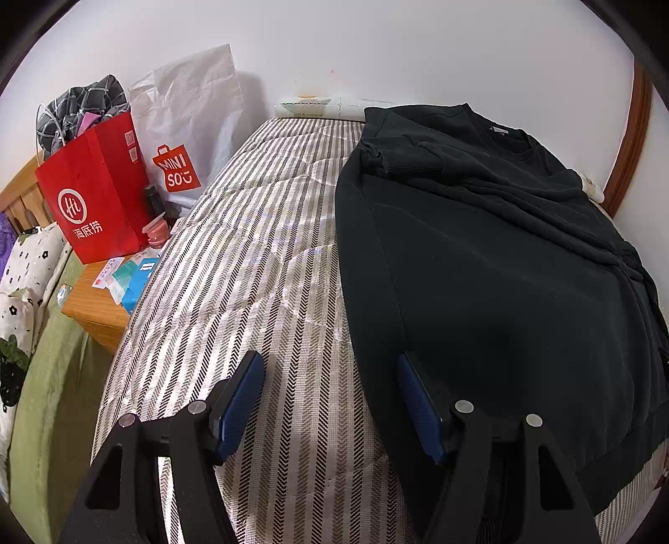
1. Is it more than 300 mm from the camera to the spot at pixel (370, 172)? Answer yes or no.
No.
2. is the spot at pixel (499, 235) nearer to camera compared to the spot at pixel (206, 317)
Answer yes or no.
No.
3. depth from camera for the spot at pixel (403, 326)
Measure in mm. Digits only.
120
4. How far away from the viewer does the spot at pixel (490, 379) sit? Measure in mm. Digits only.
102
